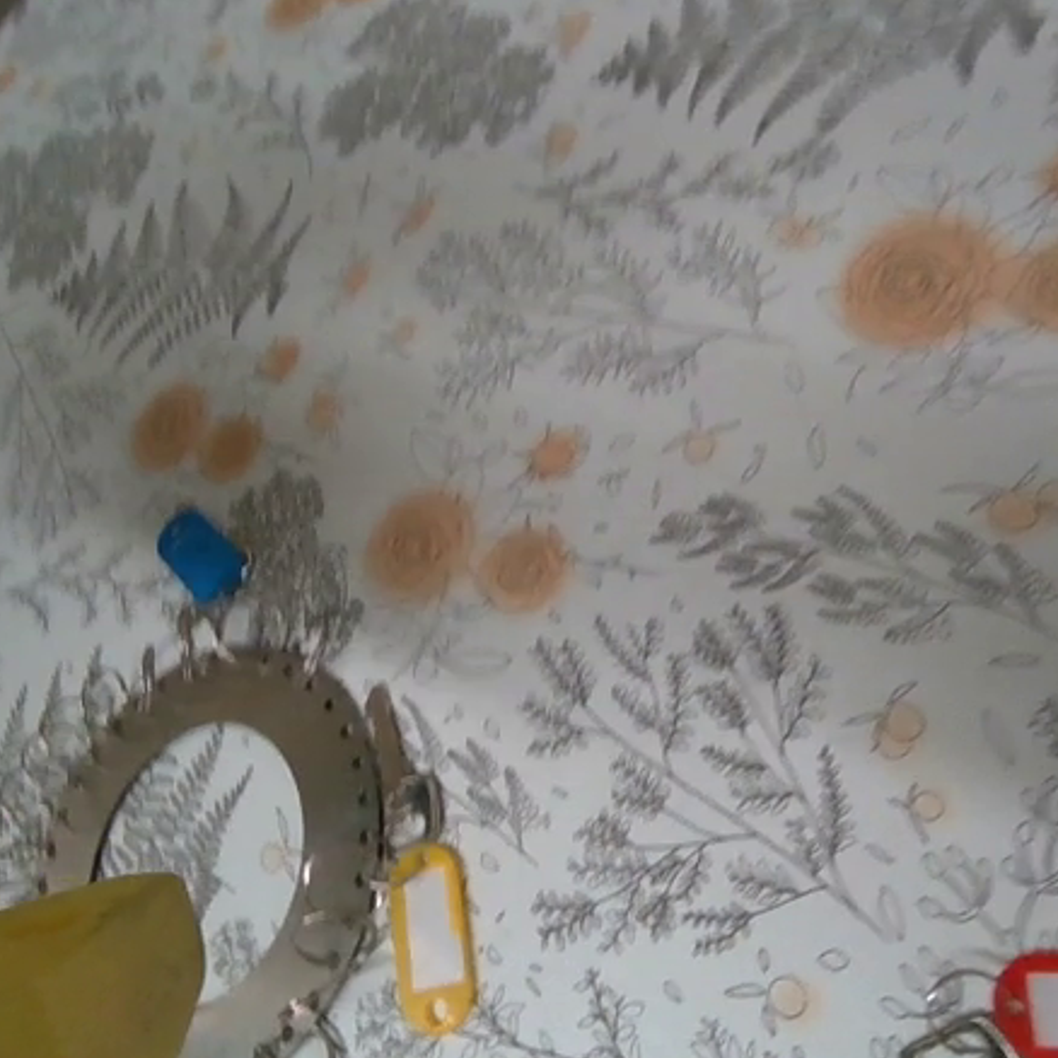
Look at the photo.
the blue key @ (196, 551) span across: 2.2 cm
camera-to-orange-yellow key @ (428, 890) distance: 26.0 cm
object length the orange-yellow key @ (428, 890): 4.8 cm
sensor-to-blue key @ (196, 551) distance: 33.7 cm
